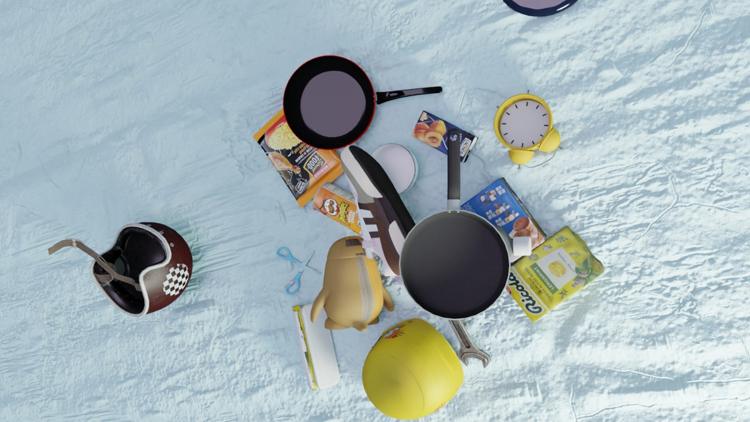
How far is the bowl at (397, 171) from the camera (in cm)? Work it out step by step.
Opposite edges: (381, 145), (411, 187)
Real size ≈ 11.2 cm
Size in the image = √((411 − 381)² + (187 − 145)²) = 52 px
Focal length ≈ 540 px
Distance from the camera = focal length × real size ÷ size in the image = 540 × 11.2 ÷ 52 = 116.3 cm
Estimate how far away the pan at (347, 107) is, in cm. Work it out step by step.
Opposite edges: (282, 105), (441, 88)
Real size ≈ 35.7 cm
Size in the image = √((441 − 282)² + (105 − 88)²) = 160 px
Distance from the camera = focal length × real size ÷ size in the image = 540 × 35.7 ÷ 160 = 120.5 cm
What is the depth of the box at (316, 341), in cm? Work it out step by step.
Opposite edges: (307, 304), (326, 388)
Real size ≈ 21.1 cm
Size in the image = √((326 − 307)² + (388 − 304)²) = 86 px
Distance from the camera = focal length × real size ÷ size in the image = 540 × 21.1 ÷ 86 = 132.5 cm
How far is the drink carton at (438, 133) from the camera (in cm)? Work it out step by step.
Opposite edges: (416, 122), (471, 150)
Real size ≈ 13.2 cm
Size in the image = √((471 − 416)² + (150 − 122)²) = 62 px
Distance from the camera = focal length × real size ÷ size in the image = 540 × 13.2 ÷ 62 = 115.0 cm
